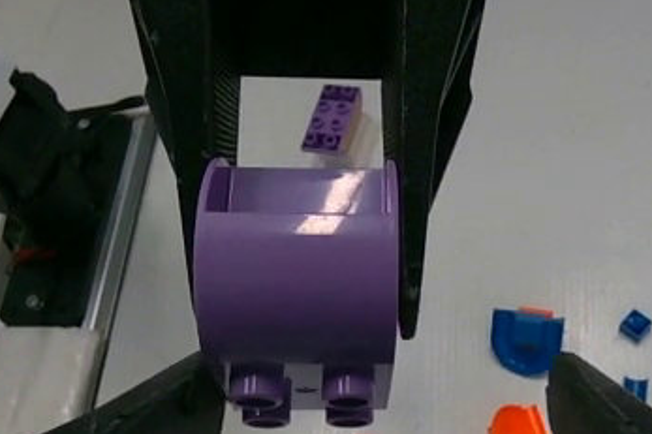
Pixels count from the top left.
**distance from fingertips to the purple lego brick at (295, 247)?**
It's 4.2 centimeters.

